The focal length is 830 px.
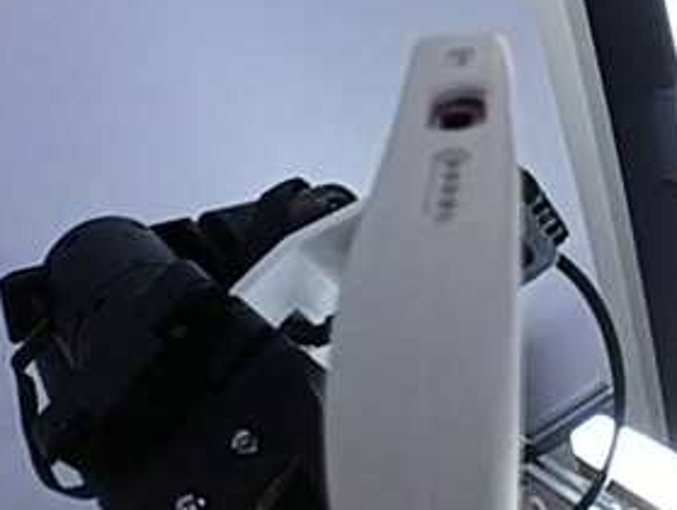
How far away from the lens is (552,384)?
0.998 m

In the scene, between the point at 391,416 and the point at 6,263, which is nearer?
the point at 391,416

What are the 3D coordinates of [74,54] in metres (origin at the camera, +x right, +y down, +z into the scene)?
(-0.236, -0.169, 0.690)

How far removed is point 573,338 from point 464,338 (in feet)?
3.218

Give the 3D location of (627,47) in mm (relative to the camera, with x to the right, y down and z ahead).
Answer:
(1018, -719, 2726)

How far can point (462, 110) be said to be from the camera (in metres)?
0.088

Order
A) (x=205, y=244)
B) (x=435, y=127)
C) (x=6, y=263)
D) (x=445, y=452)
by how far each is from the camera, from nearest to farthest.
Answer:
(x=445, y=452), (x=435, y=127), (x=205, y=244), (x=6, y=263)

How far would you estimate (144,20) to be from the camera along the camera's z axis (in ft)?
2.319

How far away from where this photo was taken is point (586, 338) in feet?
3.312

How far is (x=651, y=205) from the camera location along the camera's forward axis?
2.949 m

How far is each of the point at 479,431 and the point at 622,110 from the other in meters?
3.045

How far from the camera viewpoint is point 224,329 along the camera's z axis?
207mm

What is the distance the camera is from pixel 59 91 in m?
0.694

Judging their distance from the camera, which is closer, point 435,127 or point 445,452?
point 445,452

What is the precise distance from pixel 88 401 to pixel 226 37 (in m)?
0.592

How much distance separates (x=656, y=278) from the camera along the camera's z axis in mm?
3081

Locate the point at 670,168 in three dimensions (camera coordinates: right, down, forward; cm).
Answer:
(119.3, -28.9, 280.1)

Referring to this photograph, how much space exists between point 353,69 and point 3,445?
508mm

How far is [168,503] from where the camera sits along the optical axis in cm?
20.1

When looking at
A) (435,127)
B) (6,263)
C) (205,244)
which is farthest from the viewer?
(6,263)

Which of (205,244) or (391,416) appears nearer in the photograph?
(391,416)

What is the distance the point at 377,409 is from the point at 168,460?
0.510ft

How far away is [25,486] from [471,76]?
2.629 ft
